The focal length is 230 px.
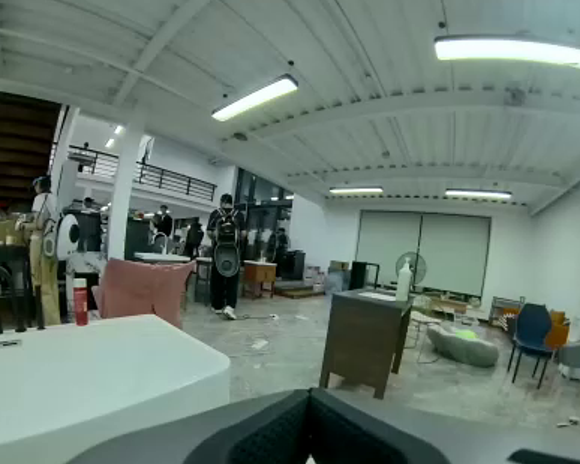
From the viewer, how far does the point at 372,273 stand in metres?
5.380

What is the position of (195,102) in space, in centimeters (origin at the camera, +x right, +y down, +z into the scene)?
(-122.4, -172.9, 279.5)

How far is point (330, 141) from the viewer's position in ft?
11.801

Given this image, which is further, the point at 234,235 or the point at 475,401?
the point at 234,235

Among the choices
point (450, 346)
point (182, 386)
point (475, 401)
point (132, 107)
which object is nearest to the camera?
point (182, 386)

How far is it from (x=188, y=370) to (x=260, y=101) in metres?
2.420

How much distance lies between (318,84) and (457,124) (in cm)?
176.2

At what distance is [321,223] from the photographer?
600.9 centimetres

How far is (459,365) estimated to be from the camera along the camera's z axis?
5.796 ft

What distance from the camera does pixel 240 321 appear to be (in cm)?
287.1

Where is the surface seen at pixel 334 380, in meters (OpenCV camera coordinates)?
(0.347, 1.164, 1.496)

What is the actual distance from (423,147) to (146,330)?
3.934 meters

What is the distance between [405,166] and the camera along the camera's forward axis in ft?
12.856

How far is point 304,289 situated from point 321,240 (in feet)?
4.555

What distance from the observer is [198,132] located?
11.510ft

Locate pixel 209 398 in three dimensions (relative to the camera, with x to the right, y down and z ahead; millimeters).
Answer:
(-273, 518, 577)

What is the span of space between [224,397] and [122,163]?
312.3cm

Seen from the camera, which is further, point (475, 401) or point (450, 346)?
point (450, 346)

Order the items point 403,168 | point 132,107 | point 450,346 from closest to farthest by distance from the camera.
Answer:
point 450,346 → point 132,107 → point 403,168

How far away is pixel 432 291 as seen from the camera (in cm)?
470.3

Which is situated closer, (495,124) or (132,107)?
(495,124)

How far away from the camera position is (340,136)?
11.149ft

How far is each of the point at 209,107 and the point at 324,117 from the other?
1524mm
